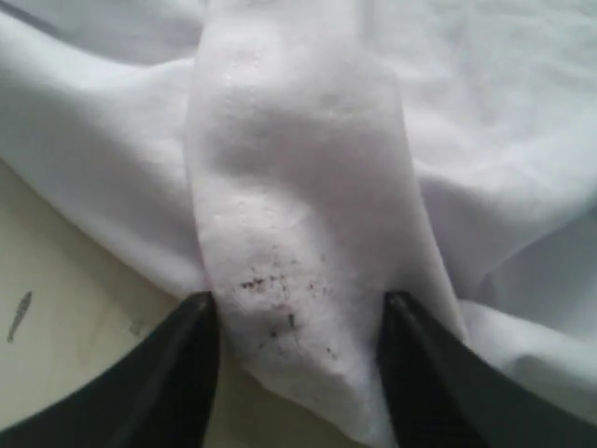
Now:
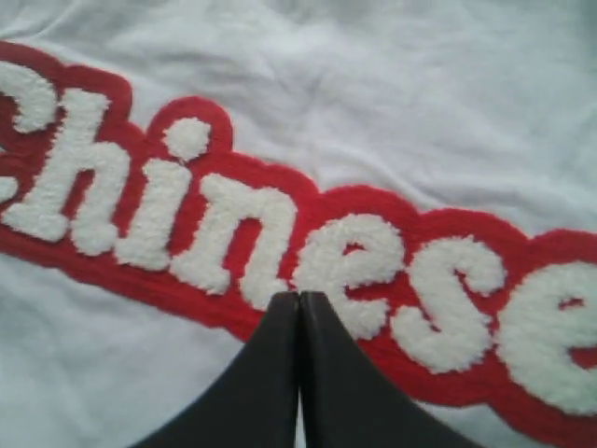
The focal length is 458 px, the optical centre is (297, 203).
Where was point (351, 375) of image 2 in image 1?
on the gripper
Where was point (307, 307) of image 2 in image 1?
on the gripper
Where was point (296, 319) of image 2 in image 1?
on the gripper
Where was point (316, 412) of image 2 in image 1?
on the gripper
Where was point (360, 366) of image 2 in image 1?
on the gripper
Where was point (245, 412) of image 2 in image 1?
on the gripper
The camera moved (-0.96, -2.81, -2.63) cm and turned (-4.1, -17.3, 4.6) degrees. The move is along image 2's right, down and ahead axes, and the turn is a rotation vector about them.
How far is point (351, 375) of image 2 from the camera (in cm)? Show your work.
In image 1: it moves with the camera, so can't triangulate
Depth ≈ 7.8 cm
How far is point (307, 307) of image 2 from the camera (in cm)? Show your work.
In image 1: it moves with the camera, so can't triangulate
Depth ≈ 10.4 cm
